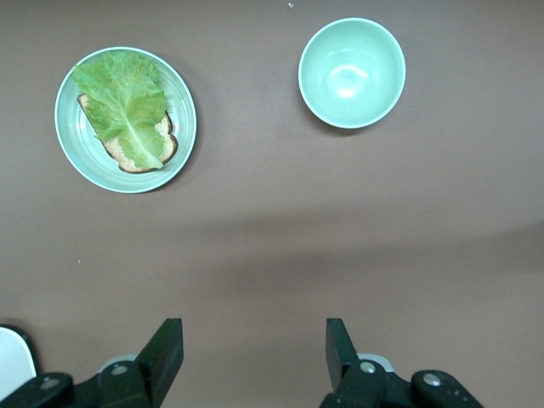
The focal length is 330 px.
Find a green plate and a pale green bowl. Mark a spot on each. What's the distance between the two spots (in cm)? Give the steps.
Green plate: at (83, 149), depth ≈ 47.3 cm
Pale green bowl: at (352, 67), depth ≈ 45.0 cm
Difference in the image plane ≈ 39.8 cm
Depth difference = 47.3 − 45.0 = 2.3 cm
Total distance = √(difference in the image plane² + depth difference²) = √(39.8² + 2.3²) = 39.9 cm
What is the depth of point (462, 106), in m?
0.468
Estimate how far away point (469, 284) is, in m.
0.505
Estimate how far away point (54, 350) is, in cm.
53.7
